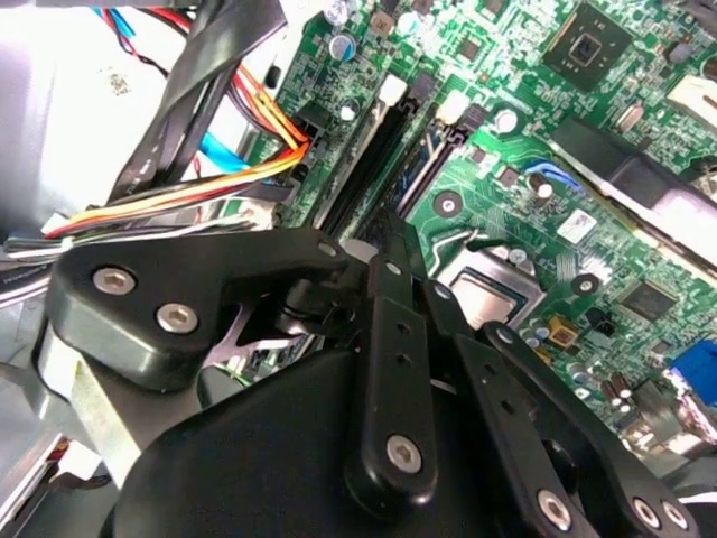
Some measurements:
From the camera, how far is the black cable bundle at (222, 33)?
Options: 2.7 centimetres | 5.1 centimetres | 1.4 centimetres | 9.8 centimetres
9.8 centimetres

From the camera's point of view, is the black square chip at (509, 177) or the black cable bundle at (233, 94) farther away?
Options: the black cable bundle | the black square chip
the black square chip

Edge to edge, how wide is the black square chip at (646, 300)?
1.4 centimetres

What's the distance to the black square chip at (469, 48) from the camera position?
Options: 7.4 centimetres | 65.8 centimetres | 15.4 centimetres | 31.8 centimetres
15.4 centimetres

